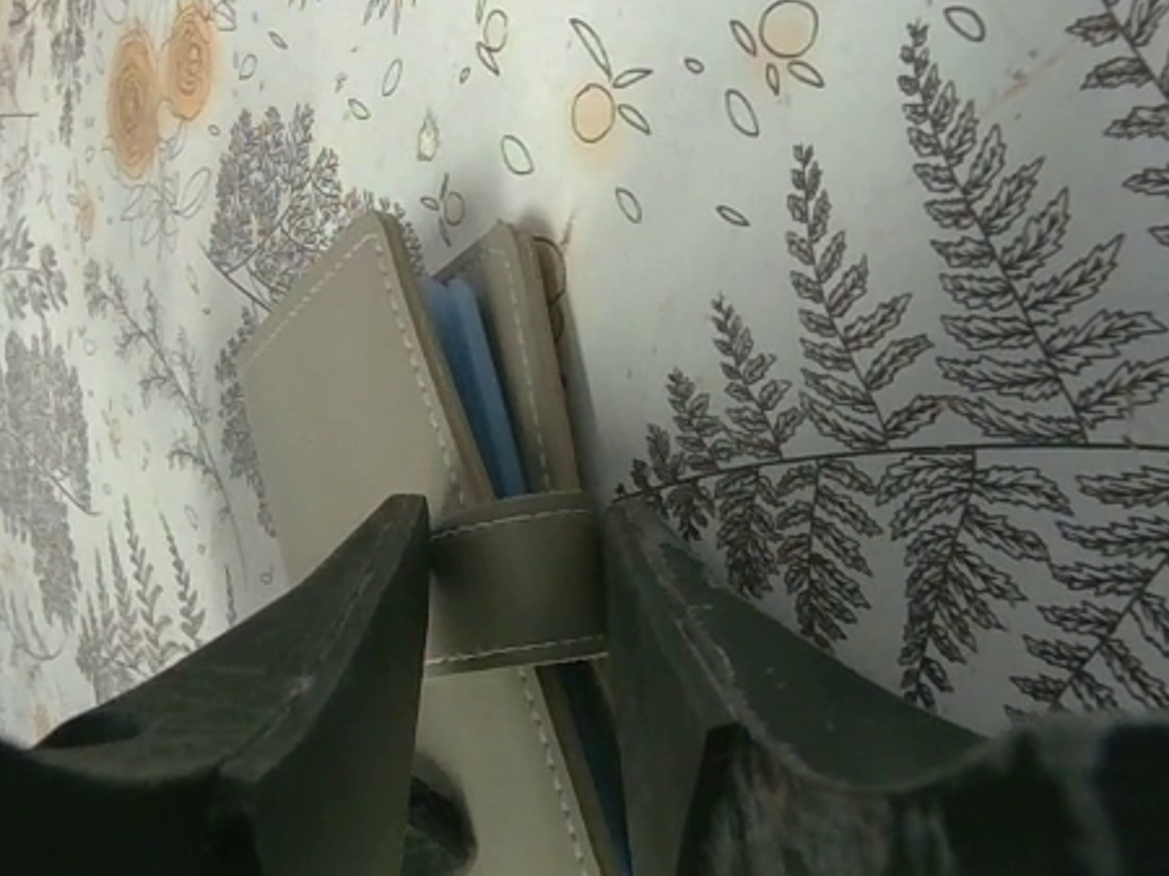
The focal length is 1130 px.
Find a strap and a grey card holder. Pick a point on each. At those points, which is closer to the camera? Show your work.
Strap: pixel (518, 599), depth ≈ 14.4 cm
Grey card holder: pixel (357, 422), depth ≈ 17.1 cm
Compare the depths: 14.4 < 17.1
Closer to the camera: strap
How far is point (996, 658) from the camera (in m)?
0.111
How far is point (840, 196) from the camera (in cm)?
12.2
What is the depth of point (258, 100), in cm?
23.4
